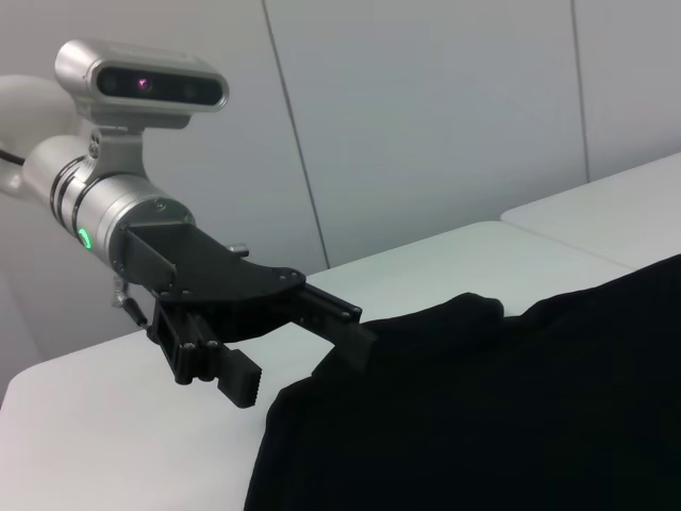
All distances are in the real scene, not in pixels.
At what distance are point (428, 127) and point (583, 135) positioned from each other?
0.227 metres

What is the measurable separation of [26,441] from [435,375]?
1.134 ft

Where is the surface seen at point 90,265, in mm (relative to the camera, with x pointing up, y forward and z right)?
(-10, 807, -318)

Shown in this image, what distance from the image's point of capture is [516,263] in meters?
0.671

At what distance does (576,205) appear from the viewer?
795mm

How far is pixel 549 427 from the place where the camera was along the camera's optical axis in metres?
0.408

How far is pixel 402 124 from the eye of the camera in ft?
2.728

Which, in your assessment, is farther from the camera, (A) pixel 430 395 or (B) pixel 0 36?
(B) pixel 0 36

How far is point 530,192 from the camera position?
0.901 m

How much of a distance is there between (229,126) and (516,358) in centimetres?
47.4

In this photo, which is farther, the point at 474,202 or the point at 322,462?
the point at 474,202

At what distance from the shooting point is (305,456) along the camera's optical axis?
0.429 m

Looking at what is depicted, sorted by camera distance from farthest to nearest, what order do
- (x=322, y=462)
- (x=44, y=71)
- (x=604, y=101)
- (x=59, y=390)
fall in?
(x=604, y=101), (x=44, y=71), (x=59, y=390), (x=322, y=462)

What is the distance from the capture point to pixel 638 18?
0.854 meters

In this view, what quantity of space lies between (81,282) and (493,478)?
0.610 m

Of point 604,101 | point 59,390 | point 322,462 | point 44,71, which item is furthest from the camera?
point 604,101

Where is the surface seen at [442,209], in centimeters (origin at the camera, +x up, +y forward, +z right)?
(6.6, 88.0, 13.1)

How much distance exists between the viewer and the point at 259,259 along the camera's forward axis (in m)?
0.850

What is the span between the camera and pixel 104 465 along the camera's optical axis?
0.484m

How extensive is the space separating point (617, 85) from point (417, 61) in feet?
0.941

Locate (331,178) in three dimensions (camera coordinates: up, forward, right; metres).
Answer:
(0.103, 0.837, -0.020)

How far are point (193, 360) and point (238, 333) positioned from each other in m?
0.046

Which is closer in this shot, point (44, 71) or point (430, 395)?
point (430, 395)
